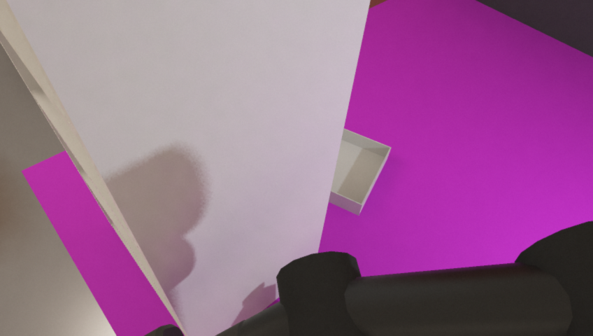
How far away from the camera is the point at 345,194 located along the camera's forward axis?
33.74 inches

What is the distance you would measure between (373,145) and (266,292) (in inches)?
17.30

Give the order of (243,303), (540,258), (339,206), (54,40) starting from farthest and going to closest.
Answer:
1. (339,206)
2. (243,303)
3. (540,258)
4. (54,40)

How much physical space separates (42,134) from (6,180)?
26.1 centimetres

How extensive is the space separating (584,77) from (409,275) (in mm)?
1205

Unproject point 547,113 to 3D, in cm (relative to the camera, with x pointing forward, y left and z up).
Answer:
(106.4, -67.7, 14.6)

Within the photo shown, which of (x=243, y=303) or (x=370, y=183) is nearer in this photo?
(x=243, y=303)

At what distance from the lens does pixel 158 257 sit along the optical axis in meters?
0.365

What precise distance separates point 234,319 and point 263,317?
0.310m

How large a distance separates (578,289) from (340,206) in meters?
0.588

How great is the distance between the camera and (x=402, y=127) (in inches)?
39.36

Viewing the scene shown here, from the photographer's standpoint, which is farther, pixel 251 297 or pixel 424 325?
pixel 251 297

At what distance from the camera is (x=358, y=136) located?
0.925m

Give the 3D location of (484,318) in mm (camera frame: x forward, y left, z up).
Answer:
(273, -130, -104)

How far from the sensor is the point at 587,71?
119.4 cm

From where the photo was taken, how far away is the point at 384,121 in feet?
3.316

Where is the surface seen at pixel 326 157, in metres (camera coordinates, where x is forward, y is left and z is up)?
(0.477, -0.037, 0.012)

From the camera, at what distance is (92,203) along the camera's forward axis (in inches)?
31.96

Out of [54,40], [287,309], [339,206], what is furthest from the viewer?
[339,206]

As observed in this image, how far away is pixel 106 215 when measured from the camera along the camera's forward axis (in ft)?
2.437

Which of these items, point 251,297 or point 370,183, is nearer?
point 251,297

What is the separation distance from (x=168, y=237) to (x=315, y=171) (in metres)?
0.195

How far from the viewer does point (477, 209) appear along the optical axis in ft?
2.801
